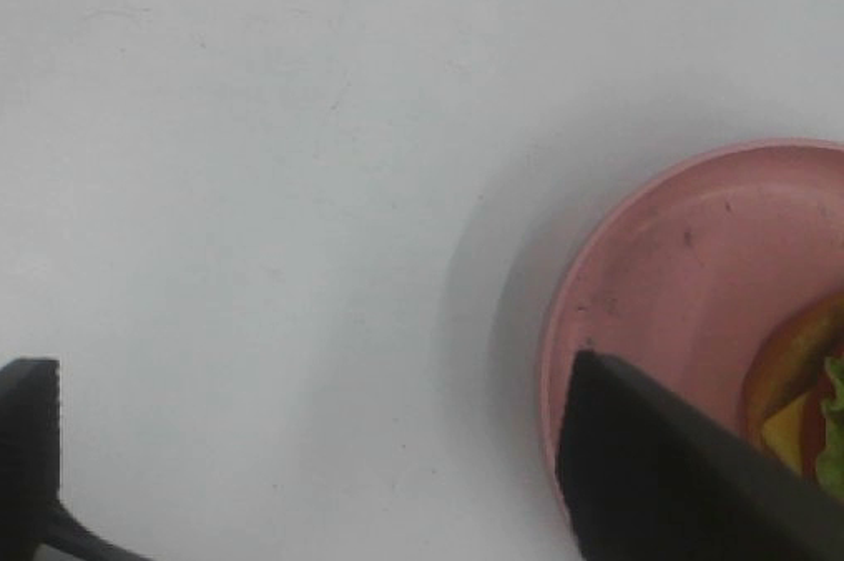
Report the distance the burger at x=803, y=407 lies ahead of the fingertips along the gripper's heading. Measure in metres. 0.136 m
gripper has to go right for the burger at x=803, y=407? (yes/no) yes
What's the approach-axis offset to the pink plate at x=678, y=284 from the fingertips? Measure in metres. 0.195 m
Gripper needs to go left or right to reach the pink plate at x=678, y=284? right
